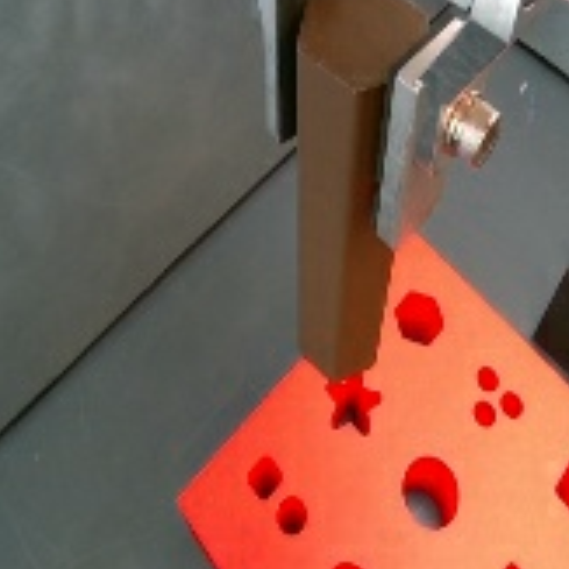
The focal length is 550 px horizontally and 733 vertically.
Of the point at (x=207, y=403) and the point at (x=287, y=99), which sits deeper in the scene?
the point at (x=207, y=403)
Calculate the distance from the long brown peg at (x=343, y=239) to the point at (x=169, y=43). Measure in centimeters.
35.4 cm
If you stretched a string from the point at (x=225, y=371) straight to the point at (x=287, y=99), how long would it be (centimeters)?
30.2 cm
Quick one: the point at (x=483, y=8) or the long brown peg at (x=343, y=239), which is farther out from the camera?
the long brown peg at (x=343, y=239)
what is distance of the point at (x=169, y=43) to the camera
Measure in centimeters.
45.4 cm
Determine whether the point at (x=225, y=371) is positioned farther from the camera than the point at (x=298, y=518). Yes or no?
yes
